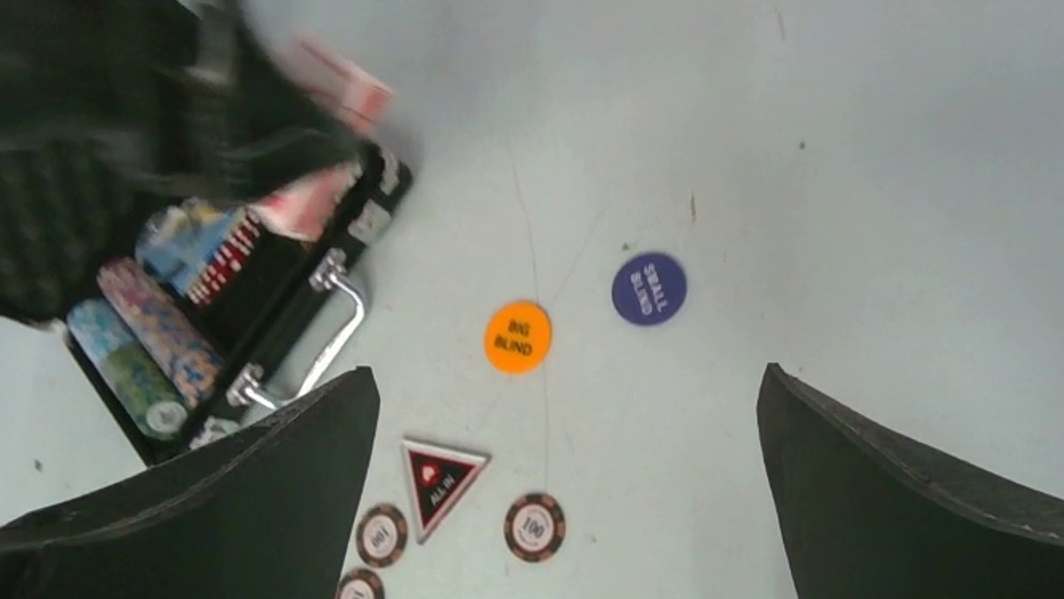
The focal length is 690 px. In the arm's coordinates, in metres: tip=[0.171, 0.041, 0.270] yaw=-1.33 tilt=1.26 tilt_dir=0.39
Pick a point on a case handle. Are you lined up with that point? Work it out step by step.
Case handle: at (248, 393)
Going straight down, the gripper lands at: (757, 487)
Gap right in the image ≈ -0.355 m
Gap up in the image ≈ 0.074 m
Image right, in the arm's axes = (cos(yaw), sin(yaw)) = (cos(-1.33), sin(-1.33)) = (0.238, -0.971)
Image up, in the arm's axes = (-sin(yaw), cos(yaw)) = (0.971, 0.238)
Move = gap right × image right + gap up × image up = -0.355 × (0.238, -0.971) + 0.074 × (0.971, 0.238) = (-0.013, 0.362) m
New position = tip + move = (0.171, 0.041) + (-0.013, 0.362) = (0.158, 0.403) m
Length of the move = √((-0.013)² + 0.362²) = 0.362 m
Lined up (within 0.02 m)? 0.362 ≥ 0.02, so no
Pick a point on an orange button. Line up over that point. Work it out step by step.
Orange button: at (521, 325)
Going straight down, the gripper lands at: (757, 487)
Gap right in the image ≈ -0.145 m
Gap up in the image ≈ 0.110 m
Image right, in the arm's axes = (cos(yaw), sin(yaw)) = (cos(-1.33), sin(-1.33)) = (0.238, -0.971)
Image up, in the arm's axes = (-sin(yaw), cos(yaw)) = (0.971, 0.238)
Move = gap right × image right + gap up × image up = -0.145 × (0.238, -0.971) + 0.110 × (0.971, 0.238) = (0.072, 0.167) m
New position = tip + move = (0.171, 0.041) + (0.072, 0.167) = (0.243, 0.208) m
Length of the move = √(0.072² + 0.167²) = 0.182 m
Lined up to begin with (within 0.02 m)? 0.182 ≥ 0.02, so no
